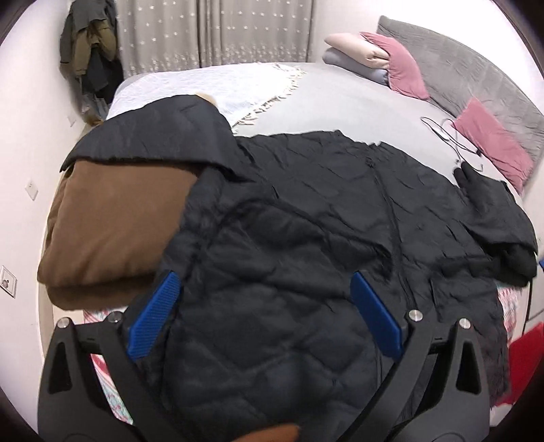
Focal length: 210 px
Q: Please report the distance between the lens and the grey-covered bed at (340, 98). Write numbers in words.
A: twenty-eight inches
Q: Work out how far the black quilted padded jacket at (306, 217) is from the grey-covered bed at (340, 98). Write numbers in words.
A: twenty-nine inches
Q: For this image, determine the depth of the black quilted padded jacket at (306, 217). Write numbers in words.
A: eight inches
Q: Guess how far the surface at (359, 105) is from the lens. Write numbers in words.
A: twenty-seven inches
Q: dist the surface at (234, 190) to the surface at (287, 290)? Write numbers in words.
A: five inches
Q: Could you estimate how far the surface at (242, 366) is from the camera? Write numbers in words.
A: six inches
